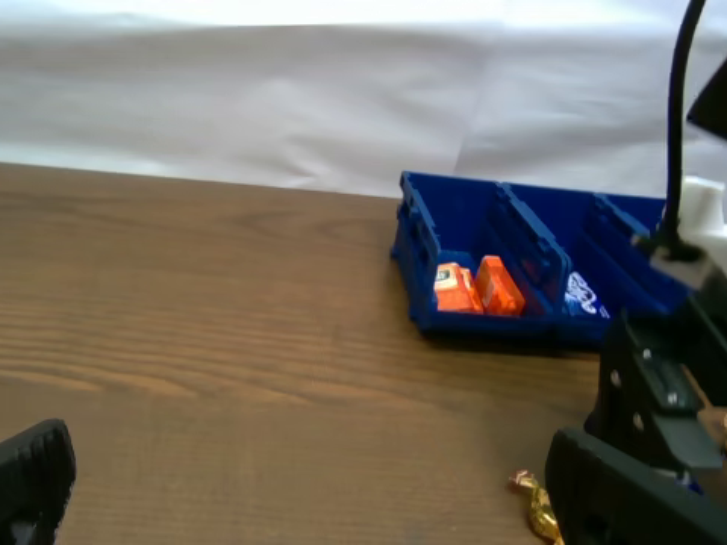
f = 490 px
Prompt: Align with the tray at (x=421, y=259): left or right?
(A) right (B) left
Response: (A) right

Prompt: in gripper-cam coordinates, is the gold candy at (x=535, y=501) an up move or a down move?
(A) up (B) down
Response: (B) down

Prompt: How much does the wrist need to advance for the fingertips to be even with the tray at (x=421, y=259)?
(A) 33 in (B) 54 in (C) 12 in (D) 19 in
Response: (C) 12 in

Prompt: Is the gold candy at (x=535, y=501) leftward or rightward of the gripper?
(A) right (B) left
Response: (A) right

Prompt: what's the forward distance to the gold candy at (x=535, y=501) from the fingertips along the gripper's axis
(A) 9 in (B) 3 in (C) 5 in (D) 1 in
Response: (C) 5 in

